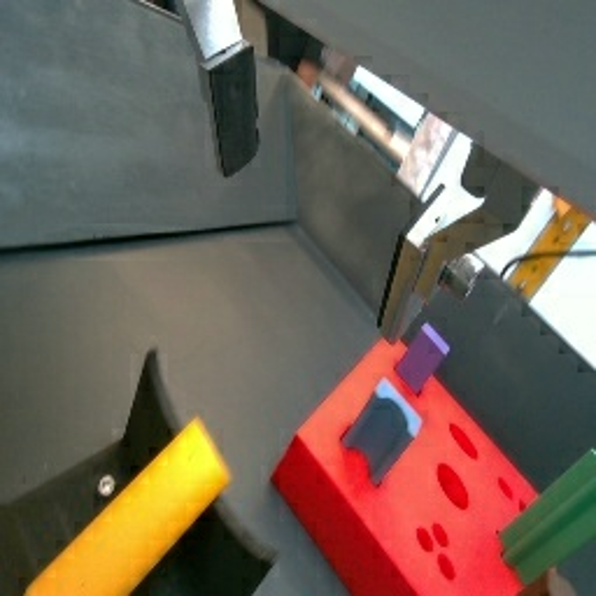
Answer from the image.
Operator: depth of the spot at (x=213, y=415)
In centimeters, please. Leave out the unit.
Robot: 32
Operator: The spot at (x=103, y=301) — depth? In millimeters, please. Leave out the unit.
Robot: 333
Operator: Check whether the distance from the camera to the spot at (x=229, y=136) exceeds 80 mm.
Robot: Yes
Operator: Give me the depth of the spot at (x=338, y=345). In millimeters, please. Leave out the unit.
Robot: 484
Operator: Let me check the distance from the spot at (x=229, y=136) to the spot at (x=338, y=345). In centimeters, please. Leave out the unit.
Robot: 36
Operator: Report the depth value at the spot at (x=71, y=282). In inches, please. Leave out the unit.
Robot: 13
